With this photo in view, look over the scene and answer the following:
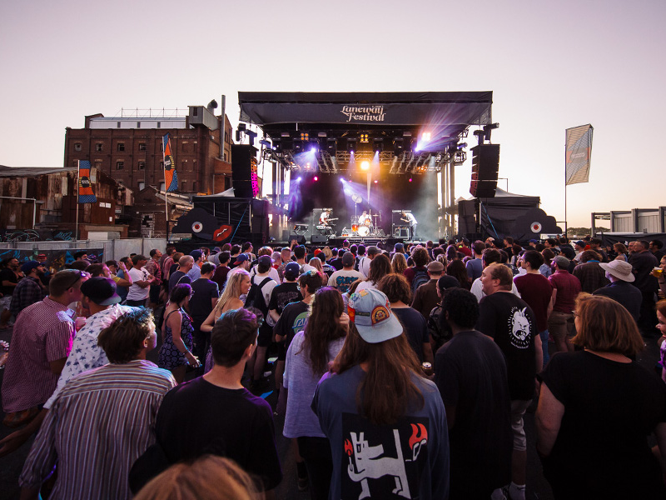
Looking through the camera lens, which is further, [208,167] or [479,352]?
[208,167]

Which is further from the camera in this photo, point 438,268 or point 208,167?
point 208,167

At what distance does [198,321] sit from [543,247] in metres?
8.20

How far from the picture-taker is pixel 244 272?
154 inches

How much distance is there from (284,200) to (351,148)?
701 centimetres

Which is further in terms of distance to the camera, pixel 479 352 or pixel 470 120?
pixel 470 120

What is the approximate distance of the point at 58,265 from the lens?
395 inches

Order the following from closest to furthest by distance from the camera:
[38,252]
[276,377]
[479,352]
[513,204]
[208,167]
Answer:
[479,352] < [276,377] < [38,252] < [513,204] < [208,167]

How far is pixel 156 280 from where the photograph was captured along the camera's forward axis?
22.0 ft

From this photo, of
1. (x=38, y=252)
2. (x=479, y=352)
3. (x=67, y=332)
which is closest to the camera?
(x=479, y=352)

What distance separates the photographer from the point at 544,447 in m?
1.81

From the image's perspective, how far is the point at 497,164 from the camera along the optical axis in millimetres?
13174

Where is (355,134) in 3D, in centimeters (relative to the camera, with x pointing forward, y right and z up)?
(1639, 108, 550)

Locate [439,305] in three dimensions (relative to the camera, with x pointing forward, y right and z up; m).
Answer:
(3.53, 1.11, -0.57)

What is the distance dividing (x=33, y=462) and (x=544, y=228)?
14222 mm

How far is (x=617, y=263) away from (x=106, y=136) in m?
49.1

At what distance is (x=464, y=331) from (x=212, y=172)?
137 feet

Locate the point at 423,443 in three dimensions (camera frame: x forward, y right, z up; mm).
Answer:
(1447, 387, -823)

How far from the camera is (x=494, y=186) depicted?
13372 millimetres

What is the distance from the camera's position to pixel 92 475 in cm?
161

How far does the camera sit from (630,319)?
1.70 m

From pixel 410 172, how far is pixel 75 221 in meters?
26.3

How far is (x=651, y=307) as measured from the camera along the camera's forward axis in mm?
6779
